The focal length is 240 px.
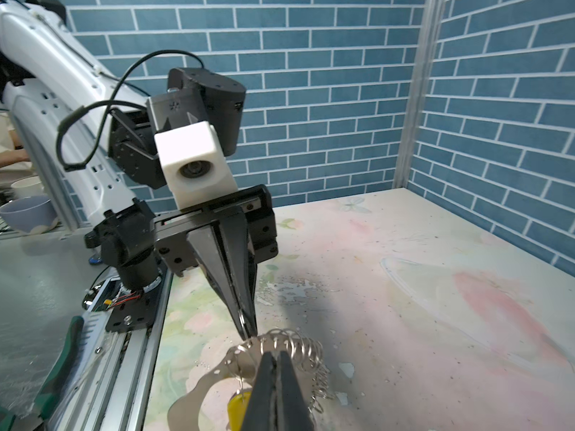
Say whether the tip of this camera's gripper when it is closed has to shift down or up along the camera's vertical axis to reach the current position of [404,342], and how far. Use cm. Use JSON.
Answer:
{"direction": "down", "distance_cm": 11.5}

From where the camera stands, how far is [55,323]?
1.222ft

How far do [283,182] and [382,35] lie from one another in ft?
1.49

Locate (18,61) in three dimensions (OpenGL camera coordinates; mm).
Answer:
(-288, 155, -250)

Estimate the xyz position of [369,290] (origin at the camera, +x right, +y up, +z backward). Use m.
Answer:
(0.144, -0.125, -0.436)

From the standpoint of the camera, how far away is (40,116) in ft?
0.94

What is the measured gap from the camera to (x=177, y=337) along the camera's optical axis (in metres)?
0.35

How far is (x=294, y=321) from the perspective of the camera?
1.240ft

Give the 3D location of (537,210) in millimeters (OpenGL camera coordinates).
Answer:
(508, 9, -529)

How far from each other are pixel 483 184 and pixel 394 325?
18.31 inches

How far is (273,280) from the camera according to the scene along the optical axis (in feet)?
1.50

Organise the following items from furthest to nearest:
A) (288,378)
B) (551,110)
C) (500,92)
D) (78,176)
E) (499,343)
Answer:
(500,92), (551,110), (499,343), (78,176), (288,378)

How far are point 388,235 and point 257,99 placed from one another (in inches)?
18.45

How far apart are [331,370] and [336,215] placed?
41.5 cm

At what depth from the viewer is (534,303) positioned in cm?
40.9

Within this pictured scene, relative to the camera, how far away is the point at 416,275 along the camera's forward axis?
0.47 meters

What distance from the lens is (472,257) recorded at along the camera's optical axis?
1.682 feet

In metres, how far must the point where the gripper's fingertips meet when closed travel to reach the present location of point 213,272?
0.08

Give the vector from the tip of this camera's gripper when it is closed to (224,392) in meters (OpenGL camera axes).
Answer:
(-0.071, -0.150, -0.195)

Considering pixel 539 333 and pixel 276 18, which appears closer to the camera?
pixel 539 333

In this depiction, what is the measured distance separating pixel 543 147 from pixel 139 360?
0.80 meters

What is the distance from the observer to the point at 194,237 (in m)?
0.17

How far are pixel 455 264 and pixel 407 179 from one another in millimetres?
431

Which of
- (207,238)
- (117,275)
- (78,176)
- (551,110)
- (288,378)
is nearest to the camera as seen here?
(288,378)

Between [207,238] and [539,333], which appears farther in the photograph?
[539,333]

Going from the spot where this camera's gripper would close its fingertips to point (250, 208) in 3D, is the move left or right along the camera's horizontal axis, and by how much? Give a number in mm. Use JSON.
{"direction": "left", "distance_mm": 25}
